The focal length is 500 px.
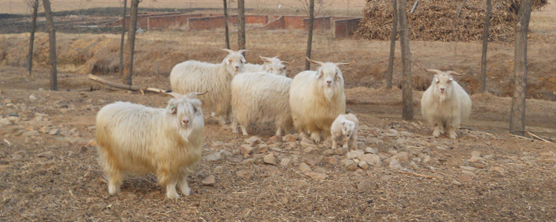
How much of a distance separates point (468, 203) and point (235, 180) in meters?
3.09

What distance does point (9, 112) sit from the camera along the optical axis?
411 inches

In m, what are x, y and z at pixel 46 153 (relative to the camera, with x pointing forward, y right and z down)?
(7.64, -3.55, 0.65)

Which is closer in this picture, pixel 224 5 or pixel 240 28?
pixel 240 28

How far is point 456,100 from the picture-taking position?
11.0 meters

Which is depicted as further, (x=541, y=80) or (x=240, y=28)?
(x=541, y=80)

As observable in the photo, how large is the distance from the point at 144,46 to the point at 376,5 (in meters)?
13.8

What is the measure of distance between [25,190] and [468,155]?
7.03 metres

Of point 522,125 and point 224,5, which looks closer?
point 522,125

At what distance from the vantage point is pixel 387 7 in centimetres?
2927

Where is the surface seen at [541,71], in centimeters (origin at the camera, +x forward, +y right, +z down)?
(1956, 1031, -154)

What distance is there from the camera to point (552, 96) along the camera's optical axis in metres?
18.5

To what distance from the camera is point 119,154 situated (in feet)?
20.3

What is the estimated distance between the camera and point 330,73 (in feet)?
28.4

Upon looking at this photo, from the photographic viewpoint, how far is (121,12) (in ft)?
171

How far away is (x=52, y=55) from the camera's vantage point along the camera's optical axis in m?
16.0

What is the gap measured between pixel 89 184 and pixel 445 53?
20104 millimetres

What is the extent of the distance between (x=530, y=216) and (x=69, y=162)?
6318 mm

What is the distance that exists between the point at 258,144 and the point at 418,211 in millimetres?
3397

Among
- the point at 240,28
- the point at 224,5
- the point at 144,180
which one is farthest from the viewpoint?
the point at 224,5

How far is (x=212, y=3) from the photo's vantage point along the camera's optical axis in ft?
197

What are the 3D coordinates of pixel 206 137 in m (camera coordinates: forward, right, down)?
(9.42, -1.35, 0.49)

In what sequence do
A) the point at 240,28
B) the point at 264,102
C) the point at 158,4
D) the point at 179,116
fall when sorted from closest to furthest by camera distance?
the point at 179,116 < the point at 264,102 < the point at 240,28 < the point at 158,4
